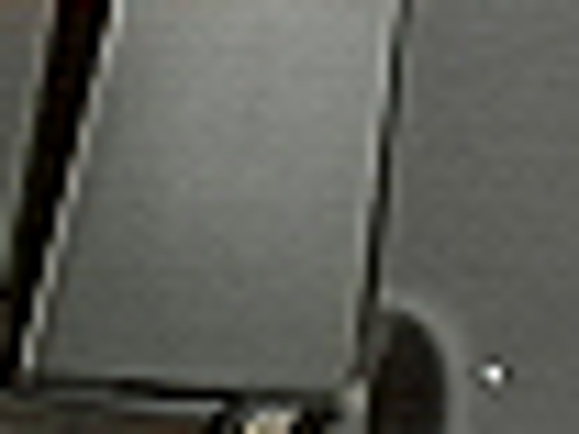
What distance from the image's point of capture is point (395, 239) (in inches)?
17.29

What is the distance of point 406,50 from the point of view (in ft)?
1.558

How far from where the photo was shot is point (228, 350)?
1.557 feet

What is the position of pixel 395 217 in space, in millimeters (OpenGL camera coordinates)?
(45, -1, -444)

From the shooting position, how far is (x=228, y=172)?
1.725 ft

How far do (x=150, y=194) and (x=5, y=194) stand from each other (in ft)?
0.250

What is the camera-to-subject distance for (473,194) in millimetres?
440

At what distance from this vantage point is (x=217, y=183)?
20.66 inches

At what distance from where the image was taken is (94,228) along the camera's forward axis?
0.533m

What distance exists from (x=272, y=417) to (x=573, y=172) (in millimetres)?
167

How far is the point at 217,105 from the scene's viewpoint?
547 mm

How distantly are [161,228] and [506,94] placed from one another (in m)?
0.183

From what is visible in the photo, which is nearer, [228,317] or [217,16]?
[228,317]

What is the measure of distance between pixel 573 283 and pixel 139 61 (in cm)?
27.8

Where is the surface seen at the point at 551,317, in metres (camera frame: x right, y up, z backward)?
(0.104, -0.041, -0.414)

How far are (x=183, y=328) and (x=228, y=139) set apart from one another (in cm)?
10.7

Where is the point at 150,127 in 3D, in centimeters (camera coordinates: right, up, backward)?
(-7.7, 4.8, -55.3)

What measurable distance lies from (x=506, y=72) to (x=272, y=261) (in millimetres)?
136

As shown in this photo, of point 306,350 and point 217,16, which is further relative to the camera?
point 217,16

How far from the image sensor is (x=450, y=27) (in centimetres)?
47.2
